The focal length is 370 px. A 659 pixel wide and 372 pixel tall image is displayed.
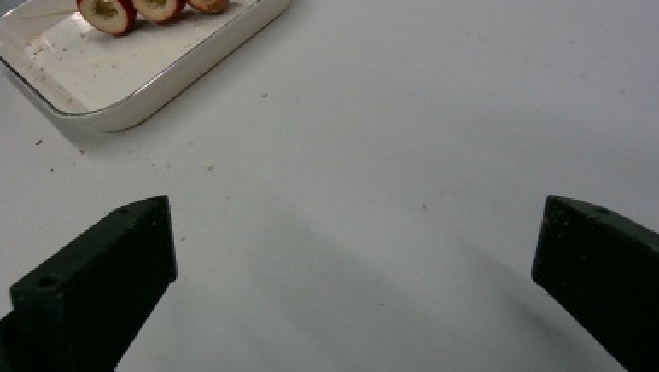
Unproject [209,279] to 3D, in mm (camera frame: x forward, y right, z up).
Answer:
(126, -41, -32)

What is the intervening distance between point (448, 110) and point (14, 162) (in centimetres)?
20.3

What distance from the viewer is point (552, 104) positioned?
14.5cm

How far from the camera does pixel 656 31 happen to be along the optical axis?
158 millimetres

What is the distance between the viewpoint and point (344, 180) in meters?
0.14

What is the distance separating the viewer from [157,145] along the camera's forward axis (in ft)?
0.54

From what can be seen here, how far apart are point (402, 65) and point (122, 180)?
134 millimetres

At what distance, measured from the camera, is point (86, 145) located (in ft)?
0.57

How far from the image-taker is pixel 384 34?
0.18m

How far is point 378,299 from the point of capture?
11.4 cm

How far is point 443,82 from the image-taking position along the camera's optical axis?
161mm

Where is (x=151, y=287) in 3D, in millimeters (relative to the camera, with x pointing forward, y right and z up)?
(75, -37, -21)

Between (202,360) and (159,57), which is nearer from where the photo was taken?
(202,360)

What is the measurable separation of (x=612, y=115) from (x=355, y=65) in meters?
0.10

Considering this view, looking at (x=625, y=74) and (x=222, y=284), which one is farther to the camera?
(x=625, y=74)

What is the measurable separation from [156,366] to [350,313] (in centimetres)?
6.2

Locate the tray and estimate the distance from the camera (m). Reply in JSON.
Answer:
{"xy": [169, 79], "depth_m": 0.168}

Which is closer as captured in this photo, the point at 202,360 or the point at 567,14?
the point at 202,360
